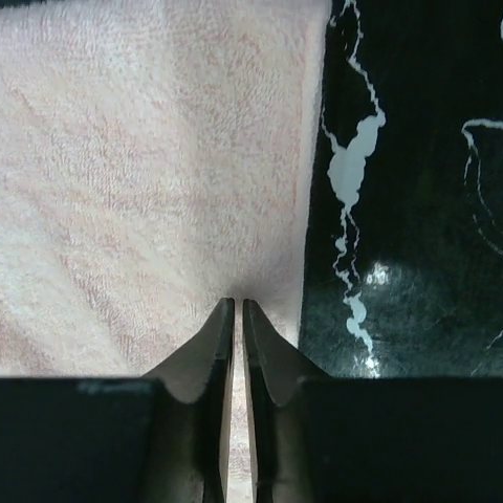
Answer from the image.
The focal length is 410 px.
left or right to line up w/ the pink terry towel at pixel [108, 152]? left
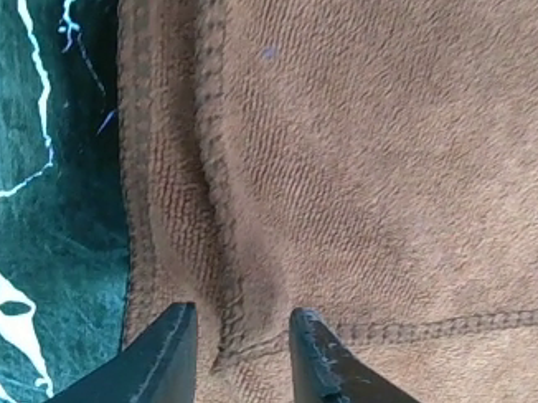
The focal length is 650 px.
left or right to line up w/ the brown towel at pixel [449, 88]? right
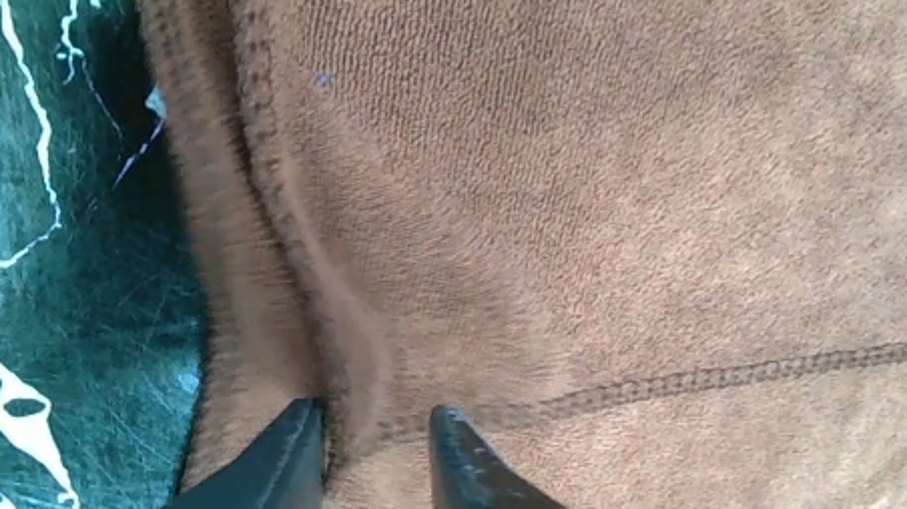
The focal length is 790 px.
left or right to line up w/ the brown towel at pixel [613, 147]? right
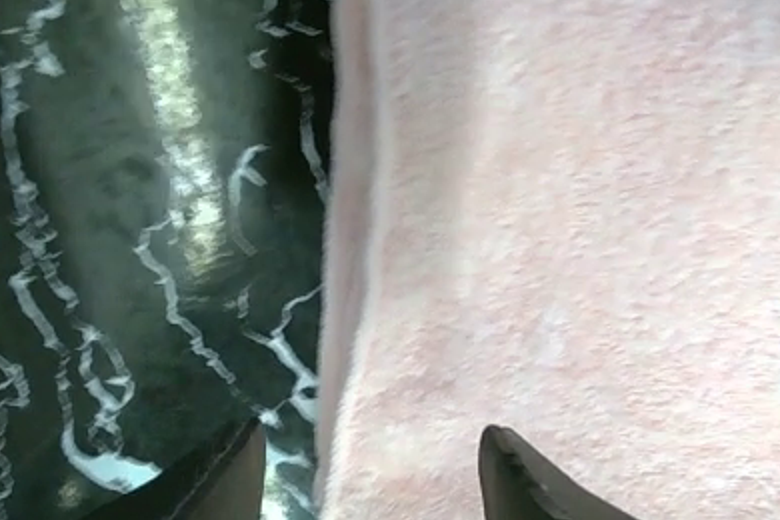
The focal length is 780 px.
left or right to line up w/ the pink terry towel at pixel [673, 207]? right
